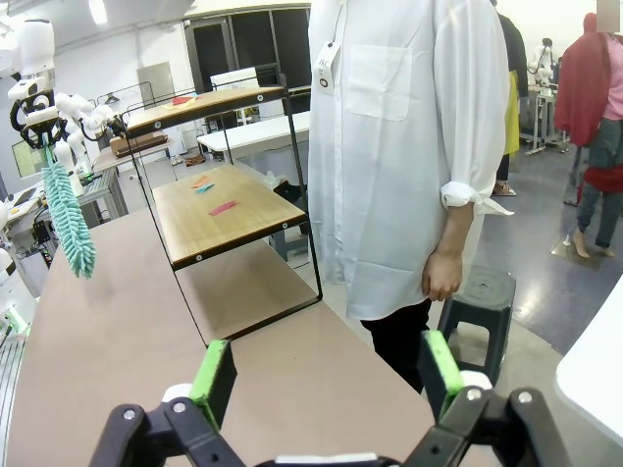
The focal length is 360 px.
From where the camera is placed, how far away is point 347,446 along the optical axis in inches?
13.44

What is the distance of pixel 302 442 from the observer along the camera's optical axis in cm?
35.4

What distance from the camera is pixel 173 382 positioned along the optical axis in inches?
17.91

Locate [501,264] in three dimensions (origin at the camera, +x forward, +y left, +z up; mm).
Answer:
(1857, -1117, -176)

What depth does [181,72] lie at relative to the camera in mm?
5656

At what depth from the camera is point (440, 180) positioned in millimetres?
612

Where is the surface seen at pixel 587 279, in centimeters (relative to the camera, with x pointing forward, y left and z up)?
(155.3, -156.5, -24.8)

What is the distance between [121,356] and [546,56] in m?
5.019

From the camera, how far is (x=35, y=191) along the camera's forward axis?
2290mm

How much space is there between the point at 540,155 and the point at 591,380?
400.8 cm

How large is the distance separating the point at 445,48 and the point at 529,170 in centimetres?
329.2

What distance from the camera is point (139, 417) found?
85 millimetres

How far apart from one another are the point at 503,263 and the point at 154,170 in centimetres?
461.6

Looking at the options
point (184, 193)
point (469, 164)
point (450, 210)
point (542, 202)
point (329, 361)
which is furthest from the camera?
point (542, 202)

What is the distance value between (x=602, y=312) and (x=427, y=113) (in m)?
0.452

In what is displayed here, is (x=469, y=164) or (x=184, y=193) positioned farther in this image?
(x=184, y=193)

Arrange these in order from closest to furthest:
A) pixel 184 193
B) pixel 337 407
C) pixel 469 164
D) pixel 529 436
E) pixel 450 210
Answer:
pixel 529 436 < pixel 337 407 < pixel 469 164 < pixel 450 210 < pixel 184 193

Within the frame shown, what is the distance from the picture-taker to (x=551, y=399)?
1.024 m

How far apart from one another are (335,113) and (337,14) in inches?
8.32

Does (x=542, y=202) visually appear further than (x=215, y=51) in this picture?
No

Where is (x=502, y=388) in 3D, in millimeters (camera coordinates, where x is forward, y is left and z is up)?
(1152, -755, -604)

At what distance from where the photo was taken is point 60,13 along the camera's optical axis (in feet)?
9.829

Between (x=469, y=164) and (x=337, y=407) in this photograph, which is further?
(x=469, y=164)
